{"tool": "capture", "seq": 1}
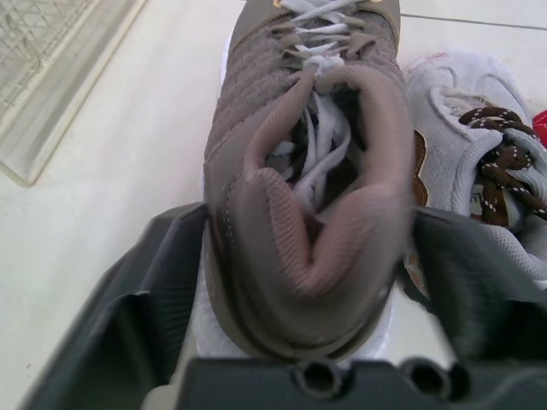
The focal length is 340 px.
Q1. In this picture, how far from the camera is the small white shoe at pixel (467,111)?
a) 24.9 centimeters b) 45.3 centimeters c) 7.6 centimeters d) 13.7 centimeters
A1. d)

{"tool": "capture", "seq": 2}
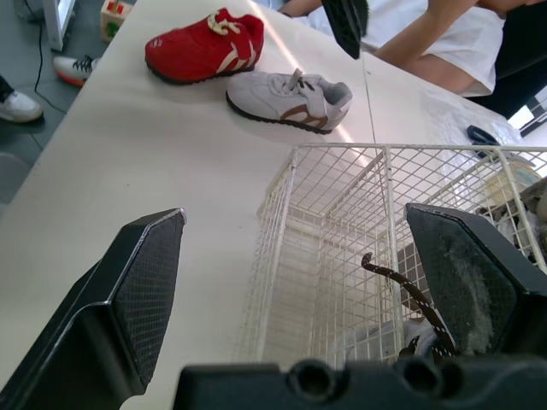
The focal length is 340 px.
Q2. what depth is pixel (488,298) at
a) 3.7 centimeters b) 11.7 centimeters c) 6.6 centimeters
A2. c)

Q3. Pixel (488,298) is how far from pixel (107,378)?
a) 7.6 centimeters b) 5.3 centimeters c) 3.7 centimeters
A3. a)

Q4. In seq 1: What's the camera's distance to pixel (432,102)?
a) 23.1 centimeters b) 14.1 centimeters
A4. b)

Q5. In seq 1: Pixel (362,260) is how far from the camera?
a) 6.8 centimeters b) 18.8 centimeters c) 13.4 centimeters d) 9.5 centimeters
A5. a)

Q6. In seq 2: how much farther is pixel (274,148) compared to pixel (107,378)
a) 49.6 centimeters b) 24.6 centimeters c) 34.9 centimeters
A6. c)

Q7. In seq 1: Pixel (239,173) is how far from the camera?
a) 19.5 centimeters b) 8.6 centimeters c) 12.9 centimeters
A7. b)

